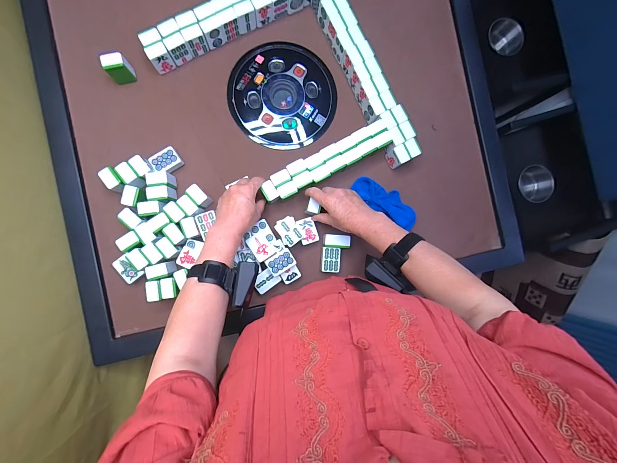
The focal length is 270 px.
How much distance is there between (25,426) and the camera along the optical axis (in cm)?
37.4

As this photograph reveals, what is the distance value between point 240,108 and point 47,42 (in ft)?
1.266

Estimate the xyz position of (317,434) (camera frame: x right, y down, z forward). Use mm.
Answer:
(7, 155, 204)

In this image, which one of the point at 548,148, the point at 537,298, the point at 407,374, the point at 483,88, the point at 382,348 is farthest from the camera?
the point at 537,298

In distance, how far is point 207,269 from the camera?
39.9cm

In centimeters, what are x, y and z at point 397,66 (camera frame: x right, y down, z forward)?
(20.3, -37.5, 61.1)

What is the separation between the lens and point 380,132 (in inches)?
21.75

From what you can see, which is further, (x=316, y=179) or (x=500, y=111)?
(x=500, y=111)

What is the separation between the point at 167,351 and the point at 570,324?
157.0 cm

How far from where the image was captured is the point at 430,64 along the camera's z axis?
1.916ft

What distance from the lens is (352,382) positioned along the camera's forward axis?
24.3cm

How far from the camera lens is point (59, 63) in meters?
0.532

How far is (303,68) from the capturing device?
22.98 inches

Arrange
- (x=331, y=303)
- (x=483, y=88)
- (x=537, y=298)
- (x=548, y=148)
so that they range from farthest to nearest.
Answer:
(x=537, y=298)
(x=548, y=148)
(x=483, y=88)
(x=331, y=303)

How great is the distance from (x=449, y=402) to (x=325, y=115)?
0.551m

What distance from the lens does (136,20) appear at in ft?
1.898

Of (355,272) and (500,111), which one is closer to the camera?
(355,272)

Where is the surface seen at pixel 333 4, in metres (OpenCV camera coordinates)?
(0.050, -0.462, 0.546)

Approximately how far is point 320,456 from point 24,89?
2.398 feet

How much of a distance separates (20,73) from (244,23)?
42.0cm

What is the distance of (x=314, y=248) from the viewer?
57.8cm

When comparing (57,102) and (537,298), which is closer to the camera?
(57,102)

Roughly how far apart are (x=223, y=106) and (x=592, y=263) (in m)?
1.433
